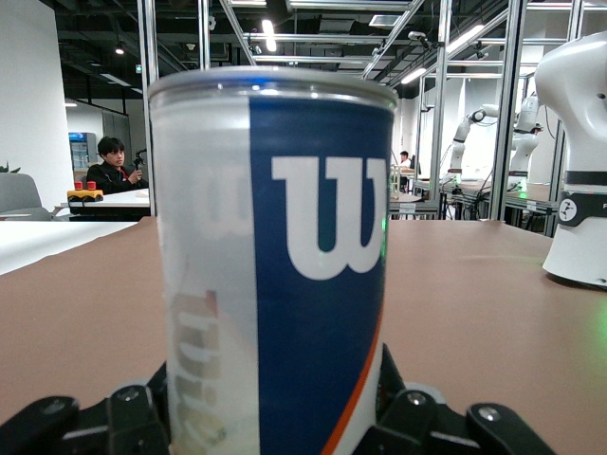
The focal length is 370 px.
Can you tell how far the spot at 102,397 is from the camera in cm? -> 30.2 cm.
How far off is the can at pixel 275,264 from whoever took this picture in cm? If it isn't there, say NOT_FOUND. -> 8.9 cm.
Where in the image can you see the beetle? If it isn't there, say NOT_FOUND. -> NOT_FOUND
